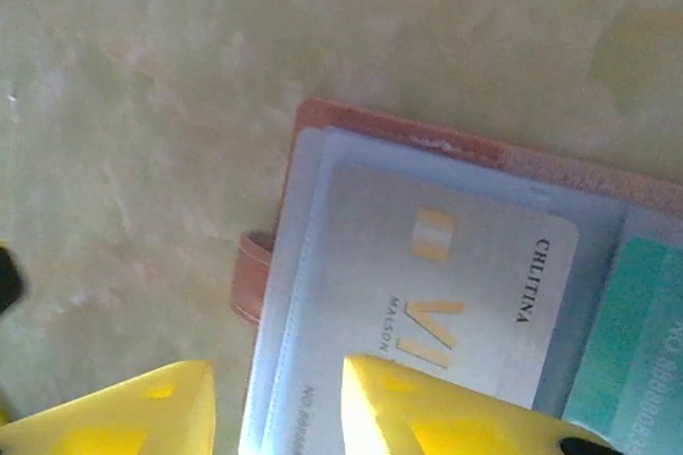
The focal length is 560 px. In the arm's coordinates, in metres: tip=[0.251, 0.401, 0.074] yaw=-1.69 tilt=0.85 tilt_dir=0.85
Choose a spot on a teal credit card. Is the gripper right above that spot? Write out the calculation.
Teal credit card: at (650, 380)
Where the gripper would land: (417, 323)
Error right in the image: about 0.044 m
Error up in the image: about -0.004 m
Image right, in the arm's axes = (cos(yaw), sin(yaw)) = (cos(-1.69), sin(-1.69)) = (-0.119, -0.993)
Image up, in the arm's axes = (-sin(yaw), cos(yaw)) = (0.993, -0.119)
Move = error right * image right + error up * image up = 0.044 * (-0.119, -0.993) + (-0.004) * (0.993, -0.119) = (-0.009, -0.043) m
Goal = tip + move = (0.251, 0.401) + (-0.009, -0.043) = (0.242, 0.358) m
Length of the move = sqrt((-0.009)^2 + (-0.043)^2) = 0.044 m
Lined up (within 0.02 m)? 0.044 >= 0.02, so no
